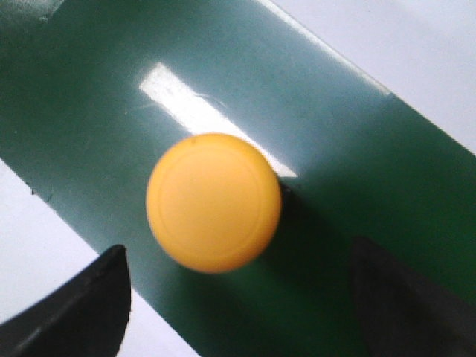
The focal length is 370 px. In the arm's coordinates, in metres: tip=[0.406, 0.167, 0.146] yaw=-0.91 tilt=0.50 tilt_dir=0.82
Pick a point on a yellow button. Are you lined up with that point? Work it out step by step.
Yellow button: pixel (213, 201)
Spot straight below the gripper: (245, 270)
Error right in the image ≈ -0.006 m
Error up in the image ≈ 0.021 m
Image right, in the arm's axes = (cos(yaw), sin(yaw)) = (cos(-0.91), sin(-0.91)) = (0.614, -0.790)
Image up, in the arm's axes = (-sin(yaw), cos(yaw)) = (0.790, 0.614)
Move = error right × image right + error up × image up = -0.006 × (0.614, -0.790) + 0.021 × (0.790, 0.614) = (0.013, 0.018) m
Goal = tip + move = (0.406, 0.167) + (0.013, 0.018) = (0.419, 0.185) m
Length of the move = √(0.013² + 0.018²) = 0.022 m
Lined up (within 0.02 m)? 0.022 ≥ 0.02, so no
